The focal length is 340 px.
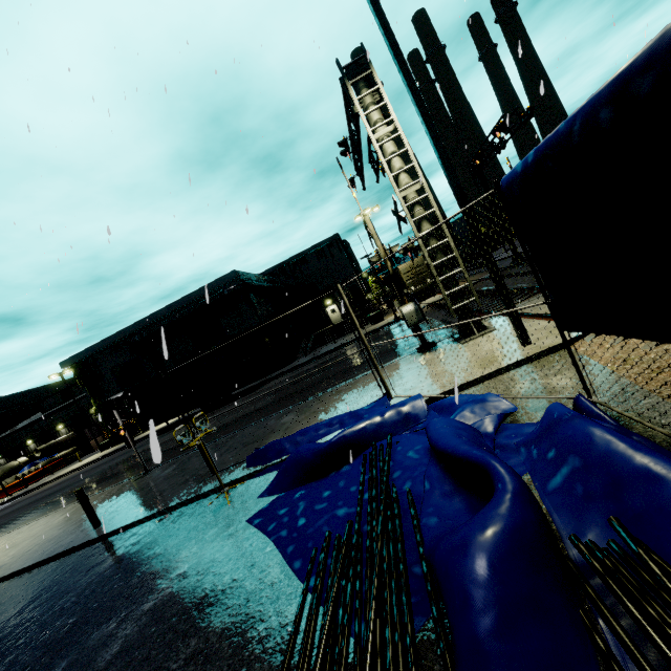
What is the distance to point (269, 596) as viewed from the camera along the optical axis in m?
3.88

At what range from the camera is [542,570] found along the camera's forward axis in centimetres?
234

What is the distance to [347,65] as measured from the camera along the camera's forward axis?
956 cm

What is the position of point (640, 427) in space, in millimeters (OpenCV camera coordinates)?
(3399, 1024, 3744)

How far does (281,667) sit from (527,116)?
24977 mm

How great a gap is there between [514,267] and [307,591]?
26419 millimetres

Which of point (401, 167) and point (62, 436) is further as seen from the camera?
point (62, 436)

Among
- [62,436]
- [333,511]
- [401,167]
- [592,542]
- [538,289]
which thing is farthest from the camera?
[62,436]

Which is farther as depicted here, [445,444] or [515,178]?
[445,444]

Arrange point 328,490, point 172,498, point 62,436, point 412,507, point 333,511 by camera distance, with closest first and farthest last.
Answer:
point 412,507 → point 333,511 → point 328,490 → point 172,498 → point 62,436

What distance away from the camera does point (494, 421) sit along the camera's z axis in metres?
4.87

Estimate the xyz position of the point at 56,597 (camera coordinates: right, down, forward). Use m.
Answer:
(-5.47, 5.12, 6.57)

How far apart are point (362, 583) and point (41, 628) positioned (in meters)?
6.18

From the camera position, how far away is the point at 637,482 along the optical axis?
2.69 m

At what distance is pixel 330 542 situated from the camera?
422 centimetres

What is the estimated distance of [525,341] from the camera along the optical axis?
7.42 m

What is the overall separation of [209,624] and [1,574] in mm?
10053

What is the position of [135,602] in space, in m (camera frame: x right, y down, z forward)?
(-3.02, 4.03, 5.07)

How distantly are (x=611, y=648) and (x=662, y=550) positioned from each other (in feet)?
2.55

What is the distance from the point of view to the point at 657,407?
3916mm

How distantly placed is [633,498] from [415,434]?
341cm

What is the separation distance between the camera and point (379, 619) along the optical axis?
2.75 m

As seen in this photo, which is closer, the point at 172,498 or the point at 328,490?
the point at 328,490
